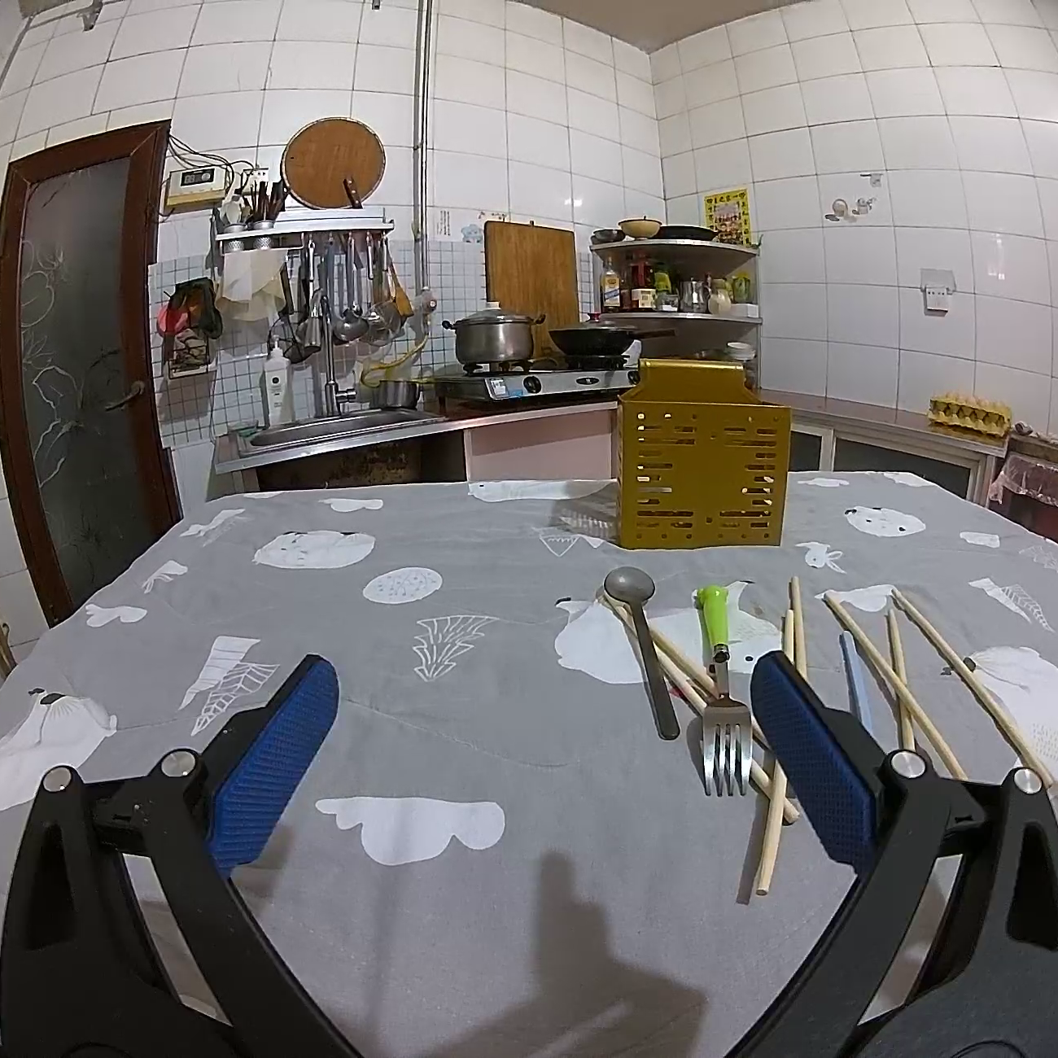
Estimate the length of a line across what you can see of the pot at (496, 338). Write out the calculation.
Real size: about 24.6 cm
Opposite edges: (455, 337), (535, 328)
Size in pixels = sqrt((535 - 455)^2 + (337 - 328)^2) = 81 px
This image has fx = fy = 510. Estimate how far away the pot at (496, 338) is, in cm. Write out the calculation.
Depth = focal length * real size / size in pixels = 510 * 24.6 / 81 = 154.9 cm
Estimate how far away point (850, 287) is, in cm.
157.3
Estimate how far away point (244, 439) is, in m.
1.197
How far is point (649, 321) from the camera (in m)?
2.058
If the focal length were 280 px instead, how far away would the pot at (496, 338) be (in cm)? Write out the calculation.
Depth = focal length * real size / size in pixels = 280 * 24.6 / 81 = 85.0 cm
